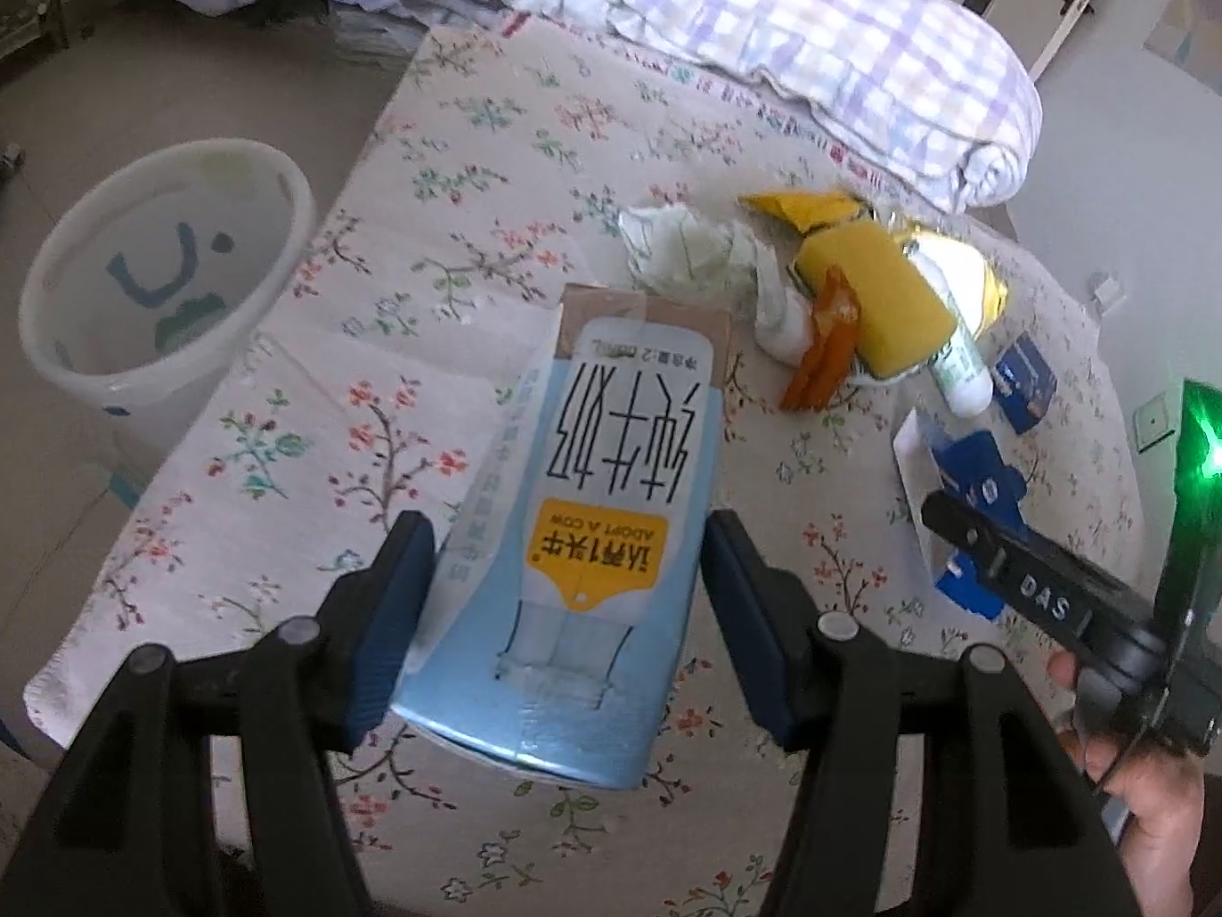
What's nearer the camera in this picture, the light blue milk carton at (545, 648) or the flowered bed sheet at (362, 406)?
light blue milk carton
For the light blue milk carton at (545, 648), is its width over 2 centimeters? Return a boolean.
True
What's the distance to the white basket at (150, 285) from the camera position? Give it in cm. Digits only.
30.7
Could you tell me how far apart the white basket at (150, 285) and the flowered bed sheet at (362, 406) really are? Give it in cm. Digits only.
26.0
